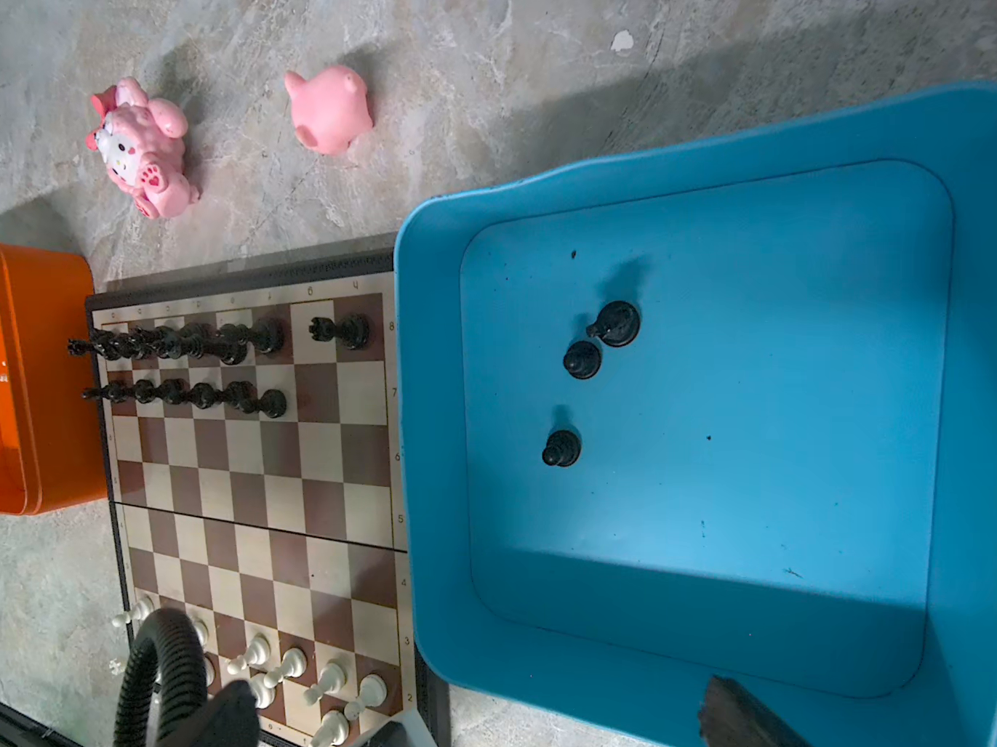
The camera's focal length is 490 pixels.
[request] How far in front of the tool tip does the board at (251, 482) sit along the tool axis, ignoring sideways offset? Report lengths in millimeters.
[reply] 196 millimeters from the fingertips.
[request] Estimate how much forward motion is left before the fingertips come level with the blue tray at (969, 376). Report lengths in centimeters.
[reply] Approximately 7.6 centimeters.
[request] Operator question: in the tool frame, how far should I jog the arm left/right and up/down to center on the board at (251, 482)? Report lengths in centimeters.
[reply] The gripper should go 13.6 centimeters left and 7.7 centimeters down.
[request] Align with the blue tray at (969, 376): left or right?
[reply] Right for the blue tray at (969, 376).
